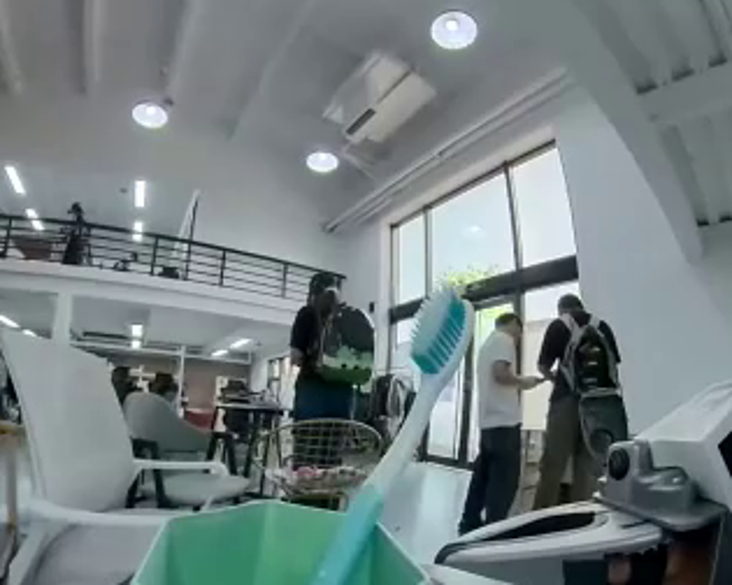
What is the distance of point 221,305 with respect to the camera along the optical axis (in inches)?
214.21

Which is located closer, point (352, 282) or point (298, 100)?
point (298, 100)

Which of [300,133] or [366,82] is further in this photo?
[300,133]

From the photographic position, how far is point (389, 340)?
618.3cm

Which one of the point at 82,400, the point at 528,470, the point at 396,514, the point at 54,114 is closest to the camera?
the point at 82,400

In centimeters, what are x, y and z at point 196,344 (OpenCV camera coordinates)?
(-303.4, 84.3, 581.9)

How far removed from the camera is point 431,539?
6.102 feet

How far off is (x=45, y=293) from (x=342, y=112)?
17.055ft

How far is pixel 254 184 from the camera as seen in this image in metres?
6.309

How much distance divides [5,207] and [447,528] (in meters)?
7.571

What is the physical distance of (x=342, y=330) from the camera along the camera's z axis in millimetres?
1881

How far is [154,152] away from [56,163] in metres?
1.626

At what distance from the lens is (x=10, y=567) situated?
26.9cm

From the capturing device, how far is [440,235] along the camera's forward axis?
19.954 feet

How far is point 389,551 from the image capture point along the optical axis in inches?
3.44

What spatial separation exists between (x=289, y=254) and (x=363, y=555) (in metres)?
6.848

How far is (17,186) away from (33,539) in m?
6.811

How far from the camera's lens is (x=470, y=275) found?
5.418 m

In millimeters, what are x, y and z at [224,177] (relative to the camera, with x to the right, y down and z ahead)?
(-2365, -2131, 5990)

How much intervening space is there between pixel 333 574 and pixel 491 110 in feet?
17.809

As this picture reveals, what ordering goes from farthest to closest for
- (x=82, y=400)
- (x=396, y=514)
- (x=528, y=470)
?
1. (x=528, y=470)
2. (x=396, y=514)
3. (x=82, y=400)

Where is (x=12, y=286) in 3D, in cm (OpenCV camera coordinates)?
(-502.7, -48.3, 362.8)

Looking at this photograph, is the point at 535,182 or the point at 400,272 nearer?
the point at 535,182
